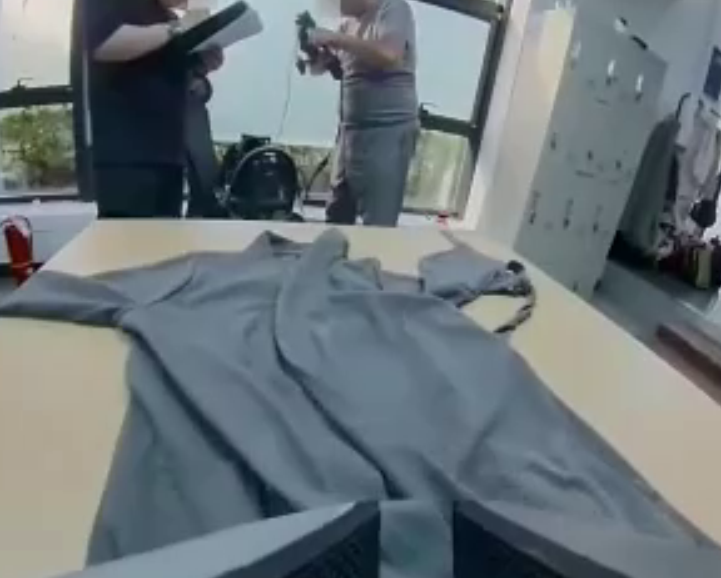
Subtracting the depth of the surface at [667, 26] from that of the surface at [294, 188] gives -0.36 m.
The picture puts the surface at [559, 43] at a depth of 1.69 m.
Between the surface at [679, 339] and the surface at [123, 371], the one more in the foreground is the surface at [123, 371].
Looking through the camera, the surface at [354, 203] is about 1.69 m away.
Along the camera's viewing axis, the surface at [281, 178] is 1.59 m out.
